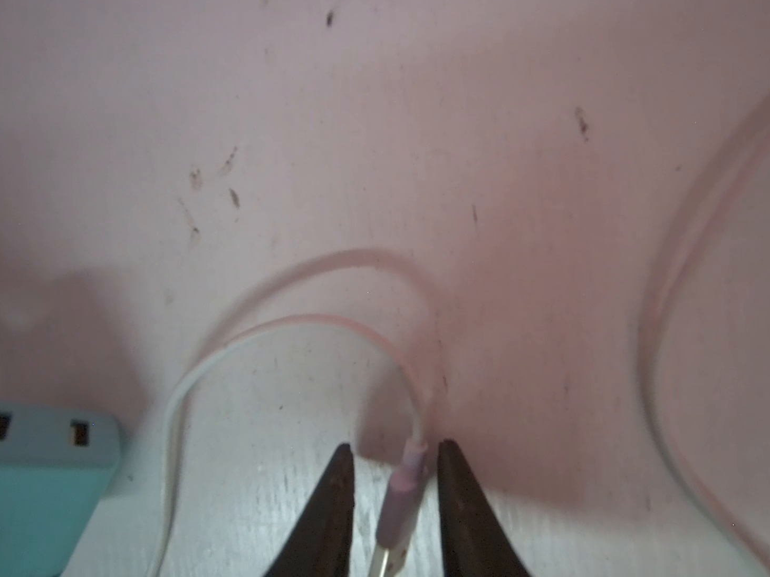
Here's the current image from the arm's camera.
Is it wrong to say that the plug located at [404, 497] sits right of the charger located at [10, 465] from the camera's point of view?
no
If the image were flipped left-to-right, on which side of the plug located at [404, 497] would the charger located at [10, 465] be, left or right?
right
